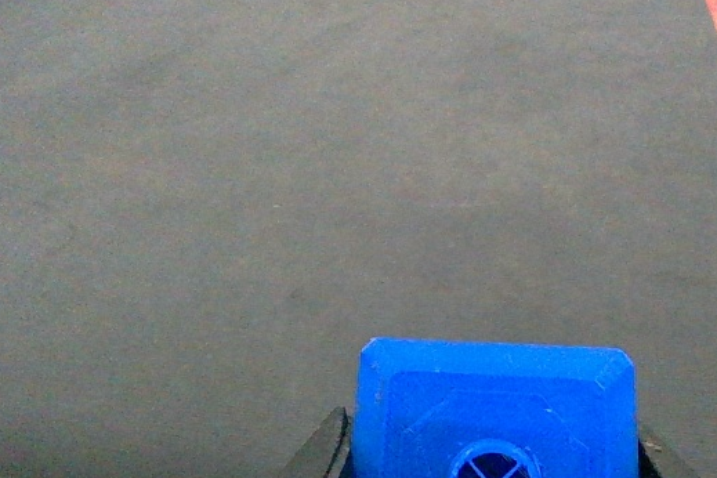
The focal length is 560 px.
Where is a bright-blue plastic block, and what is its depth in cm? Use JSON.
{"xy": [493, 449], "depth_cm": 7.8}
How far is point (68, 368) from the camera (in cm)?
41.4
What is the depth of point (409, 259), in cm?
45.9
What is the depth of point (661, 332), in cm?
38.9
